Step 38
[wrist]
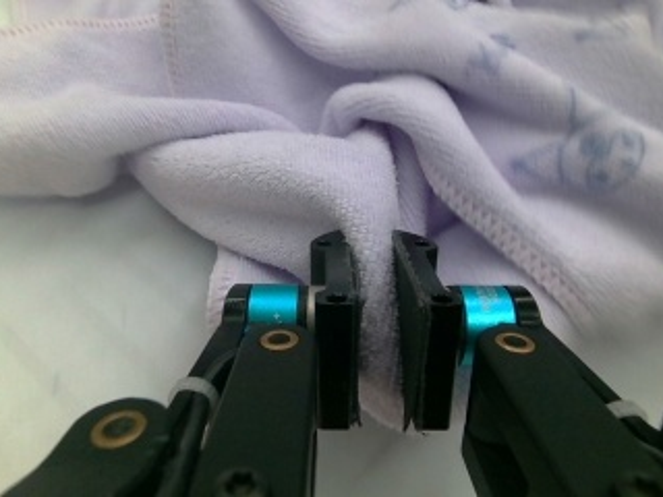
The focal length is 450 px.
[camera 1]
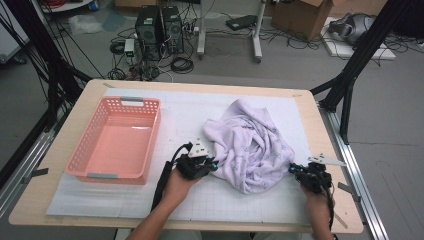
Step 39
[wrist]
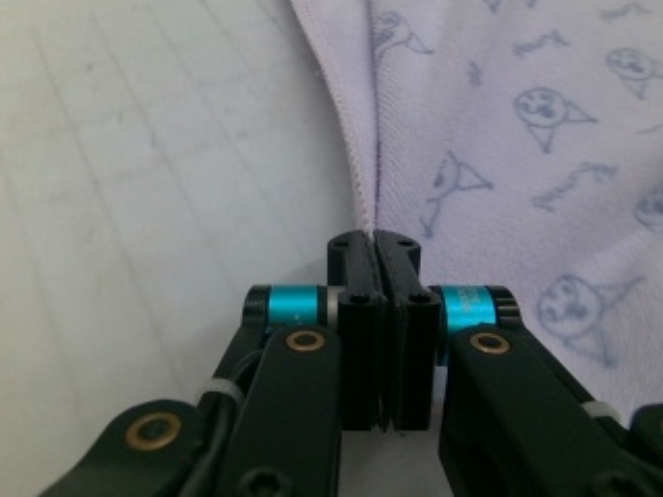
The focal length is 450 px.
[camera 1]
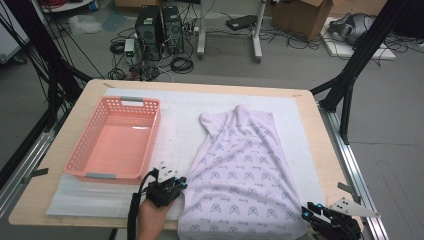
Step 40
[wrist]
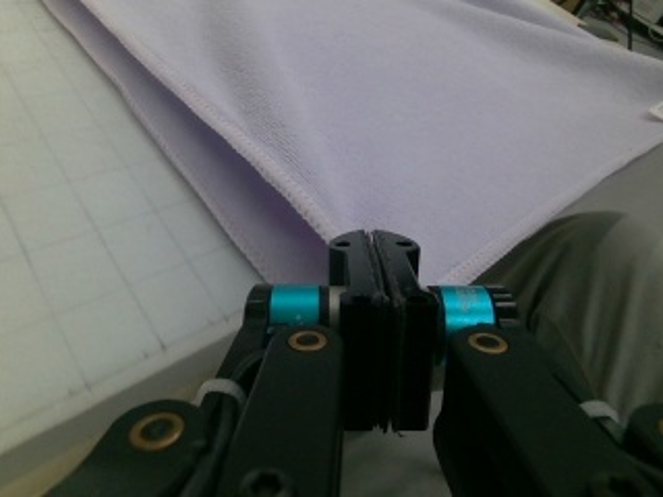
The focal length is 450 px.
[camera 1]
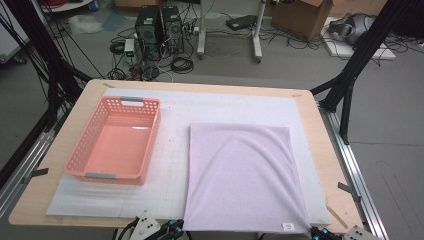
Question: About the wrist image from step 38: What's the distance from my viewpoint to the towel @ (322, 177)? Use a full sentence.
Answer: The towel @ (322, 177) lies at roughly 4.5 inches from the camera.

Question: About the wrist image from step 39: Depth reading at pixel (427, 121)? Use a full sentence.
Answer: Pixel (427, 121) lies at roughly 5.4 inches from the camera.

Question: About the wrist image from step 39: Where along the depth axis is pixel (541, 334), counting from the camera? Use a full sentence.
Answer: Pixel (541, 334) is at a depth of 4.0 inches.

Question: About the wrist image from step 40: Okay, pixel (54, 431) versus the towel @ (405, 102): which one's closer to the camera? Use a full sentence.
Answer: Of pixel (54, 431) and the towel @ (405, 102), the camera is closer to pixel (54, 431).

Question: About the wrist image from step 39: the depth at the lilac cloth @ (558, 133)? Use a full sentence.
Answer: Seen from the camera, the lilac cloth @ (558, 133) lies at a depth of 6.1 inches.

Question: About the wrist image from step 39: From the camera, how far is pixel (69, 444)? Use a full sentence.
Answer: Along the camera's viewing axis, pixel (69, 444) is 3.6 inches out.

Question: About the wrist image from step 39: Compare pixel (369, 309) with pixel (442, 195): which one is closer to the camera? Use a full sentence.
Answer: Between pixel (442, 195) and pixel (369, 309), the nearer to the camera turns out to be pixel (369, 309).

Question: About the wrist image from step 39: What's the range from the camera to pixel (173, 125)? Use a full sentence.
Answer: The camera is separated from pixel (173, 125) by 5.4 inches.

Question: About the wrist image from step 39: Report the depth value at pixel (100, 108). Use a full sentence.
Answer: Pixel (100, 108) sits 5.4 inches from the camera.

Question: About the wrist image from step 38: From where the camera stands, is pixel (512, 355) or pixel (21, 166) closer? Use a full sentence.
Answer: Depth-wise, of pixel (512, 355) and pixel (21, 166), the nearer is pixel (512, 355).

